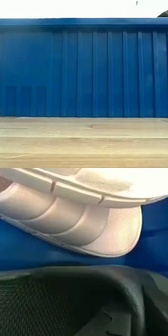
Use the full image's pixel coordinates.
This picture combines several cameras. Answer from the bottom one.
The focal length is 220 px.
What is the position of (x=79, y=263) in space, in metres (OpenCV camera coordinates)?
(-0.003, 0.010, 0.199)

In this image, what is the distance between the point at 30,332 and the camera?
12.9 cm

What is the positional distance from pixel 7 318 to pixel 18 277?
2.3cm

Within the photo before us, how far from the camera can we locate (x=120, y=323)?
0.064 meters

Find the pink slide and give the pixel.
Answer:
(74, 179)

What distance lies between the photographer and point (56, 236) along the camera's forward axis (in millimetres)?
158

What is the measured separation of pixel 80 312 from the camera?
125 mm

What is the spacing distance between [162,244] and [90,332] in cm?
13.2

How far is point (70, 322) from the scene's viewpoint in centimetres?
12.7

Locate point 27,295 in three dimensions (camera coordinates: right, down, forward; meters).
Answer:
(-0.032, 0.025, 0.133)

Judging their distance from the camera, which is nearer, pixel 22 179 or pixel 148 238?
pixel 22 179

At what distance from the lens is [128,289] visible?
0.273 ft

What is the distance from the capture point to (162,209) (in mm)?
174

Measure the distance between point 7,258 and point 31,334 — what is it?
6.7cm

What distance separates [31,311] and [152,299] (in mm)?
77

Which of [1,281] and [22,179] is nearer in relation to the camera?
[22,179]

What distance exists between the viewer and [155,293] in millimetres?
87

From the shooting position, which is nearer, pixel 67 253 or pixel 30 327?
pixel 30 327
